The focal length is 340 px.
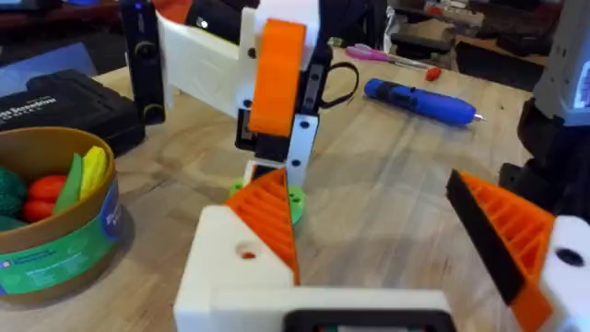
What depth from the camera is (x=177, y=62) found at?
0.956 feet

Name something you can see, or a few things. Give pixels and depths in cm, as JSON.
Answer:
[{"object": "screwdriver", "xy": [419, 100], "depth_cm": 61.5}]

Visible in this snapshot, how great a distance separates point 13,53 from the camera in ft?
4.395

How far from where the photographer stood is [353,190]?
1.455 feet

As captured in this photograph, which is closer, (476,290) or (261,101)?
(261,101)

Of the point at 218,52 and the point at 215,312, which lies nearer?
the point at 215,312

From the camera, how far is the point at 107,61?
2.530m

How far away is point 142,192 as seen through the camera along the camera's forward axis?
39.9 centimetres

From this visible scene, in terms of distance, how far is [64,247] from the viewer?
253 mm

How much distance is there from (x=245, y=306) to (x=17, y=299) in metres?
0.255

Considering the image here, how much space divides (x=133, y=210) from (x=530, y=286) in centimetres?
36.9

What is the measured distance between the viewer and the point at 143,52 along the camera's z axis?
0.296 m

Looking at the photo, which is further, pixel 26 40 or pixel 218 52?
pixel 26 40

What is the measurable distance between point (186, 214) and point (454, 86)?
2.237ft

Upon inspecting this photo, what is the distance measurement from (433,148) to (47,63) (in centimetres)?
147.3

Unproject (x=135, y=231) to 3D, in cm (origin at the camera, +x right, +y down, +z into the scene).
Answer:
(-16.4, 6.6, 35.2)

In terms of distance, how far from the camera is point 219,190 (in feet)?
1.365

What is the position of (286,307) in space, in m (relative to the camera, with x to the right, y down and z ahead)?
(-0.002, 0.048, 0.117)
